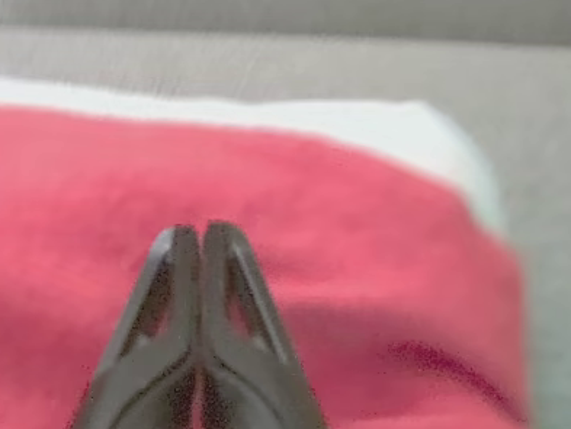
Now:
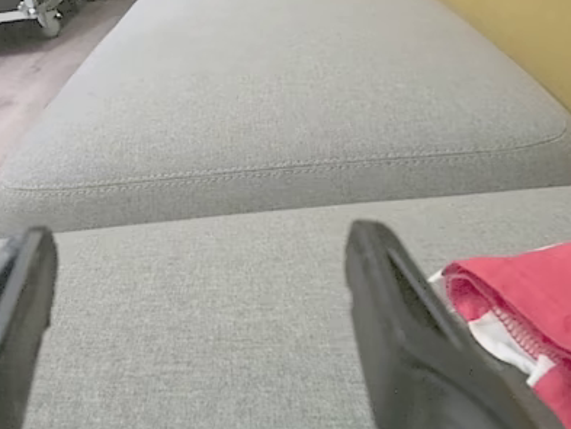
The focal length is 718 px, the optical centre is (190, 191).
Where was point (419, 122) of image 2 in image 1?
out of view
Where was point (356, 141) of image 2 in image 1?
out of view
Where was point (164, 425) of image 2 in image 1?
out of view
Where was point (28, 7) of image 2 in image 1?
out of view
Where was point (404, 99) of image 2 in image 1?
out of view
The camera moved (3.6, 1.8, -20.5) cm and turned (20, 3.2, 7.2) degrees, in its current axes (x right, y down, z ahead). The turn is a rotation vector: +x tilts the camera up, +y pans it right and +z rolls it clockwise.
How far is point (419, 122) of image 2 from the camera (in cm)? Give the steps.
Same point in image 1: out of view, so can't triangulate
Depth ~ 63.0 cm
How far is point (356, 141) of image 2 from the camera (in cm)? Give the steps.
Same point in image 1: out of view, so can't triangulate
Depth ~ 62.3 cm
